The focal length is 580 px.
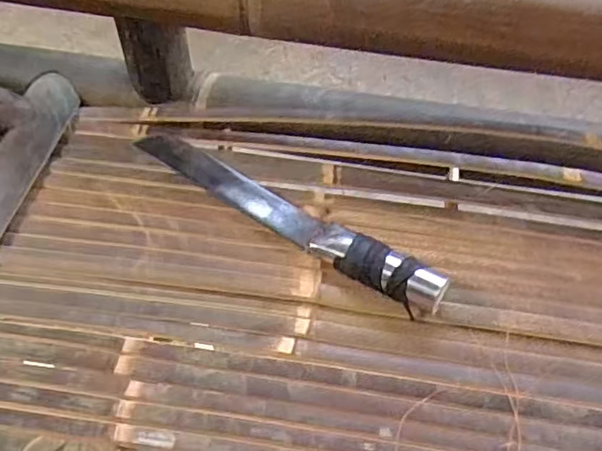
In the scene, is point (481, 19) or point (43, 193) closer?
point (481, 19)

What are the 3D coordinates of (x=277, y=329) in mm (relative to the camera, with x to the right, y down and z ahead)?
(-19, 80, 449)

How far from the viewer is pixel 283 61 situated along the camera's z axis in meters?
1.171

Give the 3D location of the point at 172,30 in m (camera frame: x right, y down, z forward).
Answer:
(-0.119, -0.180, 0.534)

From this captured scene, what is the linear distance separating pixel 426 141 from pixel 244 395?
28.6 centimetres

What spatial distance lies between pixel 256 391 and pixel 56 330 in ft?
0.540

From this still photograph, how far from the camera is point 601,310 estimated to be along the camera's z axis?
0.462 meters

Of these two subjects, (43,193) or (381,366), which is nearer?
(381,366)

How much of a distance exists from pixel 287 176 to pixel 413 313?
0.178 meters

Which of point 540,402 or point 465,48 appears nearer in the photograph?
point 540,402

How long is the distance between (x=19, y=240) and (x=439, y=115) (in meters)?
0.400

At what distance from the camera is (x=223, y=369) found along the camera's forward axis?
0.432 meters

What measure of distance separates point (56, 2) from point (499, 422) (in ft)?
1.658

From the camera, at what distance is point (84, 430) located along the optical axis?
407 mm

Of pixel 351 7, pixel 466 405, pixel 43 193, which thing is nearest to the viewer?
pixel 466 405

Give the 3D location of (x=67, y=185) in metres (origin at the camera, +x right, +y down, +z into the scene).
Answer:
(-0.216, -0.037, 0.538)

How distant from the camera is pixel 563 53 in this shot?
45.7 centimetres

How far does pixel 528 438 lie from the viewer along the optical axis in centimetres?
40.6

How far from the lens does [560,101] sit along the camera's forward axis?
1132 mm

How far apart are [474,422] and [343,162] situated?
260 mm

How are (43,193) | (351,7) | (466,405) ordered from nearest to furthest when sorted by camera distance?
(466,405) → (351,7) → (43,193)

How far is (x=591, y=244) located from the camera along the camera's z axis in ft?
1.657

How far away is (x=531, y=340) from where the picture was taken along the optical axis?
445 millimetres
